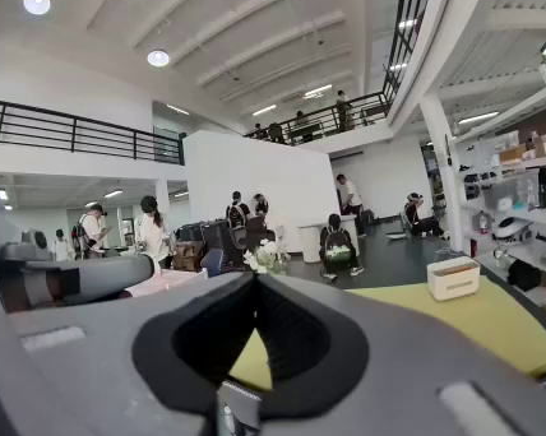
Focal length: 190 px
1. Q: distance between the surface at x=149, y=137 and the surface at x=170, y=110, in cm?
155 cm
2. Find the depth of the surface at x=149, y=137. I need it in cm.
419 cm
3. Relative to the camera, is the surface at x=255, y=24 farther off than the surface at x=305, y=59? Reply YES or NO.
NO
